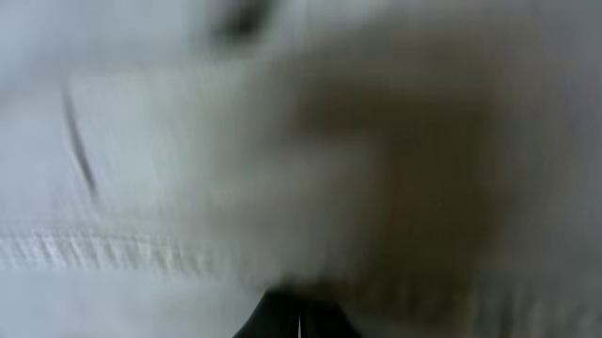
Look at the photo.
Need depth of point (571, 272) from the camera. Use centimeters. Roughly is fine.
Roughly 9 cm from the viewpoint.
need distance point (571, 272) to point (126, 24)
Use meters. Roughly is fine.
0.17 m
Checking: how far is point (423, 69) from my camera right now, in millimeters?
Close to 90 mm.
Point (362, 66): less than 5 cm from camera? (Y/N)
N.
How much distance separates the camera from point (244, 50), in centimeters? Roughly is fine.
10 cm from the camera.
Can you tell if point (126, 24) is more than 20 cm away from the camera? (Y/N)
N.
